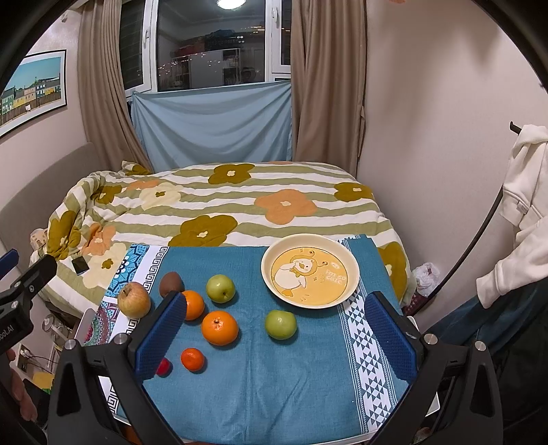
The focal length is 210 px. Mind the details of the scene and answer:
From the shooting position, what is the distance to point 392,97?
87.9 cm

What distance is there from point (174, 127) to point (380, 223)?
62.11 inches

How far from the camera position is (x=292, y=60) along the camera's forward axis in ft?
3.445

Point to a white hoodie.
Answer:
(523,205)

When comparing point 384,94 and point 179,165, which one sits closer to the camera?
point 384,94

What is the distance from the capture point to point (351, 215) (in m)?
0.911

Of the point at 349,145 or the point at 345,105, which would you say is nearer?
the point at 345,105

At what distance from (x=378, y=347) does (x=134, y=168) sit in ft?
6.231

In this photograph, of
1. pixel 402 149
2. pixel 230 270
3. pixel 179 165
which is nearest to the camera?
pixel 230 270

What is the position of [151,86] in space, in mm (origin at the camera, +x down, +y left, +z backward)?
(-1160, 964, -1124)

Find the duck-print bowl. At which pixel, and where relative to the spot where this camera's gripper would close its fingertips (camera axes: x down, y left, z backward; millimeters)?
(310, 271), offset (43, -76, -312)

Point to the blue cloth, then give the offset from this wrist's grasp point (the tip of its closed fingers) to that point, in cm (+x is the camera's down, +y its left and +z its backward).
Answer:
(260, 387), offset (19.9, 2.2, -13.2)

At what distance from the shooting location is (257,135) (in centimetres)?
151.7

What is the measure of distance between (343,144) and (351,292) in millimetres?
1389

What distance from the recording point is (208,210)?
964mm

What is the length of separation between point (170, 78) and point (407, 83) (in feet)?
5.316

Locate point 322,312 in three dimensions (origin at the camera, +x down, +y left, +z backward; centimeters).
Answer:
(14.6, -9.0, -36.9)

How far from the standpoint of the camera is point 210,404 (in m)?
0.231

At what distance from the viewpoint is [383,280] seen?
1.348ft

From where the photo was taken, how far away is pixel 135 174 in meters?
1.372
